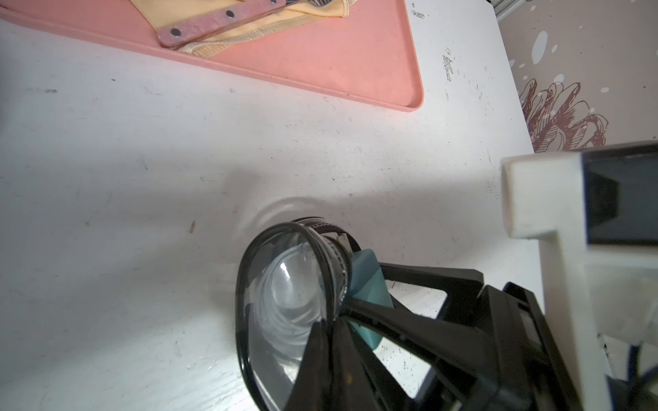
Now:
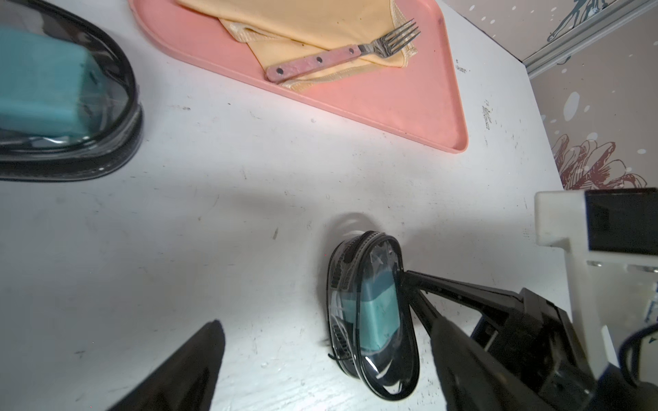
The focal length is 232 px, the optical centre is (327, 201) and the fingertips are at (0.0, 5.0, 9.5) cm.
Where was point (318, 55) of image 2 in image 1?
[228, 9]
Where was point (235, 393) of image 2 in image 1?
[157, 400]
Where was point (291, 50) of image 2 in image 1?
[193, 4]
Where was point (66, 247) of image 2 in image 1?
out of view
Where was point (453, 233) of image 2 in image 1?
[409, 198]
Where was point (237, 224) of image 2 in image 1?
[140, 223]
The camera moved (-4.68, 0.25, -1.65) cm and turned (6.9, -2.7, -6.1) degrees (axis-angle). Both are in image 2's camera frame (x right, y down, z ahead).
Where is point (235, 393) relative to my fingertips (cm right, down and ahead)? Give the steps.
Match in image 1: (157, 400)
Lens distortion: small
Corrected for the turn = (157, 400) rotated by (-6.9, 2.7, 6.1) degrees = (132, 424)
Shift in x = 132 - 235 = -103 px
Pixels from centre = 132 - 327 = -195 px
Depth = (focal length · move right - pixels from centre · move ahead) / shift = (232 · (-4.68) - (-195) · (-1.65)) / (-103) = (-1085.76 - 321.75) / (-103) = -1407.51 / (-103) = 13.7 cm
Right of the camera ≈ -5.5 cm
Down from the camera ≈ 10.7 cm
Offset = (right, down, depth) - fingertips = (-5.5, 10.7, 13.7) - (0.0, 5.0, 9.5) = (-5.5, 5.7, 4.2) cm
Is that point where the fingertips would close? no
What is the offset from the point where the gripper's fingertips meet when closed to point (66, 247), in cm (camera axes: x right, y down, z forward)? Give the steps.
Match in image 1: out of view, so can't triangulate
Depth ≈ 11.9 cm
Right of the camera = (x - centre x) · depth / focal length = (66 - 327) · 11.9 / 232 = -13.4 cm
Down from the camera = (y - centre y) · depth / focal length = (247 - 201) · 11.9 / 232 = 2.4 cm
Offset = (right, down, depth) - fingertips = (-13.4, 2.4, 11.9) - (0.0, 5.0, 9.5) = (-13.4, -2.6, 2.4) cm
Is that point where the fingertips would close? no
